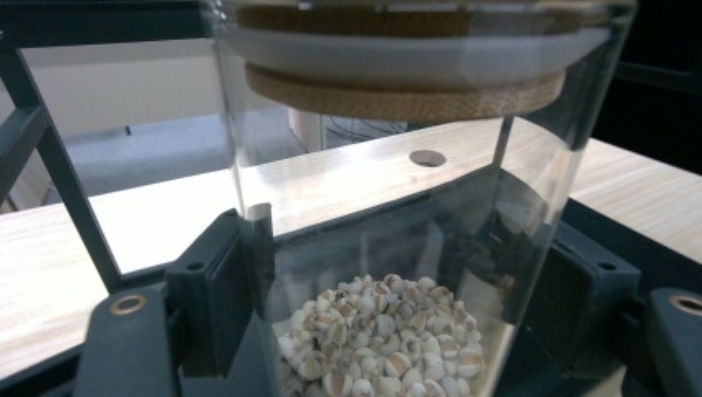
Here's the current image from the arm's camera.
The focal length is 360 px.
- Which is at a greater distance from the camera, point [138, 252] or point [596, 306]? Answer in a sentence.
- Of point [138, 252] and point [596, 306], the camera is farther from point [138, 252].
- What's the depth to point [282, 260] (cm)? Tell me briefly.
- The scene depth at point [282, 260] is 6.4 centimetres.
- How far is point [322, 348] from me, looking through this camera (cm)? Answer in a sentence.
- The distance from the camera to point [322, 348] comes out to 6.9 centimetres.
- What's the straight distance from point [168, 248] over to point [567, 257] (cm)? Tell me briefly.
- distance from point [168, 248] to point [567, 257] is roughly 32.3 centimetres
- What's the depth of point [567, 257] in this frame (cm)? Tell me briefly.
- The camera sees point [567, 257] at a depth of 7.3 centimetres.
- Is point [232, 114] farther from the camera than point [168, 248], or is it the other way around? Answer in a sentence.
- Seen from the camera, of point [232, 114] and point [168, 248] the further one is point [168, 248].
- Distance between point [596, 306] and point [138, 252] please
Answer in cm. Tell me briefly.
- As the crow flies, point [596, 306] to point [138, 252] is 34.0 centimetres.
